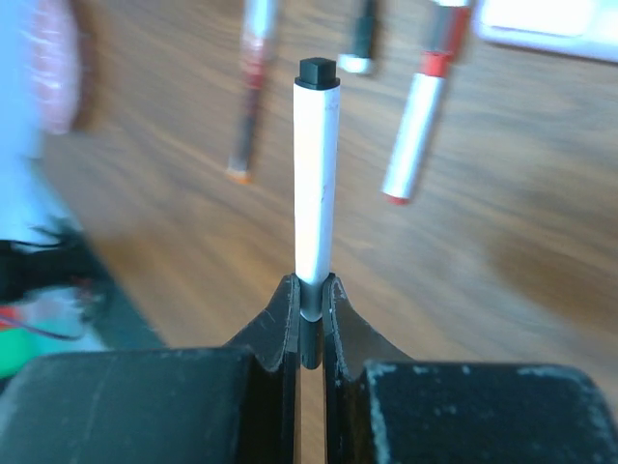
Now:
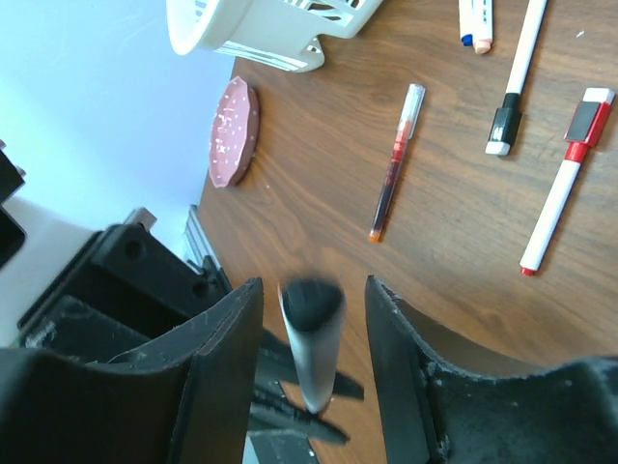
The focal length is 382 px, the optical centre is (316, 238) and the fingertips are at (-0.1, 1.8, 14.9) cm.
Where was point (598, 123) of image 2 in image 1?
[456, 31]
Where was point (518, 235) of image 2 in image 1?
[385, 162]
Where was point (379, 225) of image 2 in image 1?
[245, 164]
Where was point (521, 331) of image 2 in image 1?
[397, 262]
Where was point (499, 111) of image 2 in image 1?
[361, 21]
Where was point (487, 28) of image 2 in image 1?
out of view
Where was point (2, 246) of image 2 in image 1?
out of view
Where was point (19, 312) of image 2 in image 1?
out of view
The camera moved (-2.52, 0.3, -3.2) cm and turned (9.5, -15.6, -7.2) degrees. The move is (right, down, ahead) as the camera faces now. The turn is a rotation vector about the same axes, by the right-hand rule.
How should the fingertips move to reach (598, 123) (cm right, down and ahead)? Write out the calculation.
Match in image 1: (456, 31)
Lens distortion: small
Corrected for the turn = (456, 31) rotated by (-9.5, 15.6, 7.2) degrees = (599, 109)
Shift in y = 109 - 123 = -14 px
Pixels from centre = 109 - 238 = -129 px
Depth = (focal length * move down - pixels from centre * move ahead) / shift = (382 * 0.3 - (-129) * (-3.2)) / (-14) = (114.6 - 412.8) / (-14) = -298.2 / (-14) = 21.3 cm
Right of the camera: about 16.0 cm
Down from the camera: about -6.5 cm
Offset = (right, down, depth) - fingertips = (16.0, -6.5, 21.3) - (-0.1, 1.8, 14.9) = (16.1, -8.3, 6.4) cm
Between the fingers? no
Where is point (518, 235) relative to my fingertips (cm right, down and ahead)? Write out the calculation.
Match in image 1: (385, 162)
Lens distortion: small, but the point shifts too little to triangulate reliably
Depth by eye: about 24.6 cm
Right of the camera = (x - centre x) * depth / focal length = (518 - 316) * 24.6 / 382 = 13.0 cm
Down from the camera = (y - centre y) * depth / focal length = (235 - 238) * 24.6 / 382 = -0.2 cm
Offset = (right, down, depth) - fingertips = (13.0, -0.2, 24.6) - (-0.1, 1.8, 14.9) = (13.1, -2.0, 9.7) cm
Between the fingers? no
